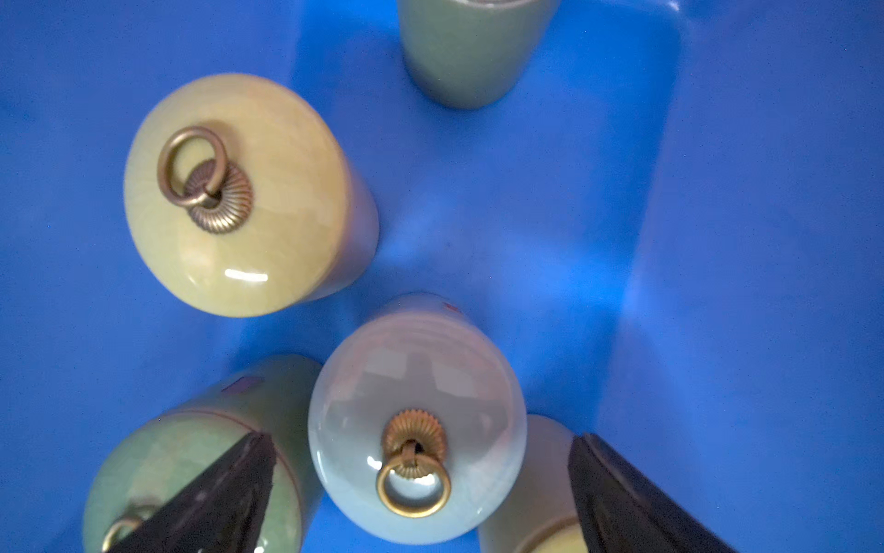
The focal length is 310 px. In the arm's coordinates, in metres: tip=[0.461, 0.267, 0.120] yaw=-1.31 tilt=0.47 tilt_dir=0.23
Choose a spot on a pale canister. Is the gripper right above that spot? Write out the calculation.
Pale canister: at (411, 373)
Where the gripper would land: (428, 437)
Error right in the image ≈ -0.006 m
Error up in the image ≈ 0.019 m
Image right, in the arm's axes = (cos(yaw), sin(yaw)) = (cos(-1.31), sin(-1.31)) = (0.258, -0.966)
Image up, in the arm's axes = (-sin(yaw), cos(yaw)) = (0.966, 0.258)
Move = error right × image right + error up × image up = -0.006 × (0.258, -0.966) + 0.019 × (0.966, 0.258) = (0.017, 0.011) m
Goal = tip + move = (0.461, 0.267) + (0.017, 0.011) = (0.478, 0.278) m
Length of the move = √(0.017² + 0.011²) = 0.02025 m
Lined up (within 0.02 m)? 0.02025 ≥ 0.02, so no
